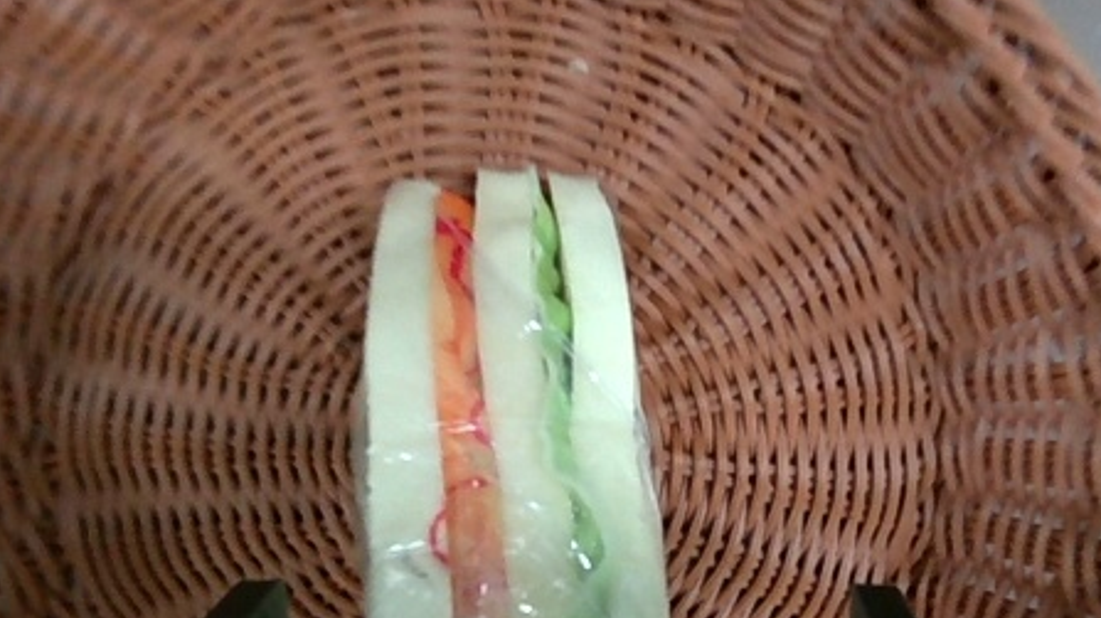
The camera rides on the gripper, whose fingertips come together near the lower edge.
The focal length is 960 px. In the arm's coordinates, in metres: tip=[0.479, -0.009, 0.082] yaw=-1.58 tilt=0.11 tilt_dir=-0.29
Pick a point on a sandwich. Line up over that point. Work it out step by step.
Sandwich: pixel (506, 542)
Where the gripper would land: (576, 601)
Error right in the image ≈ -0.011 m
Error up in the image ≈ 0.013 m
Image right, in the arm's axes = (cos(yaw), sin(yaw)) = (cos(-1.58), sin(-1.58)) = (-0.009, -1.000)
Image up, in the arm's axes = (-sin(yaw), cos(yaw)) = (1.000, -0.009)
Move = error right * image right + error up * image up = -0.011 * (-0.009, -1.000) + 0.013 * (1.000, -0.009) = (0.013, 0.011) m
Goal = tip + move = (0.479, -0.009) + (0.013, 0.011) = (0.492, 0.002) m
Length of the move = sqrt(0.013^2 + 0.011^2) = 0.017 m
Lined up before the move (within 0.02 m)? 0.017 < 0.02, so yes
